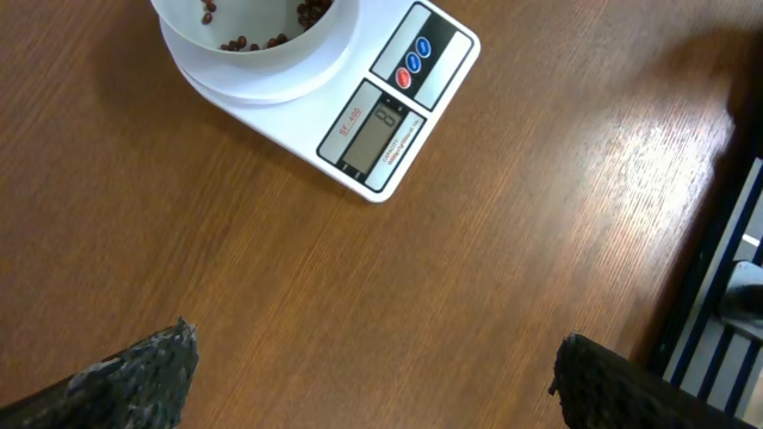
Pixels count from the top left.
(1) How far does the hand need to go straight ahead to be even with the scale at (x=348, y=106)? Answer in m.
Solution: 0.216 metres
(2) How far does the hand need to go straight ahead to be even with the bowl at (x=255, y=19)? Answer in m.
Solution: 0.227 metres
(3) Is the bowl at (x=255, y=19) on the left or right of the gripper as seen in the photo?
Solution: Left
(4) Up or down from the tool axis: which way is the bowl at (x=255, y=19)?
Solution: Up
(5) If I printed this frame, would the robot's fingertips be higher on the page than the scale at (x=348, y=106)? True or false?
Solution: False
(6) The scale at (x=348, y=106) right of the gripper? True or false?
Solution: False
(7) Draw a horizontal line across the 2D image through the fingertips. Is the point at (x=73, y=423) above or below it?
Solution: Below
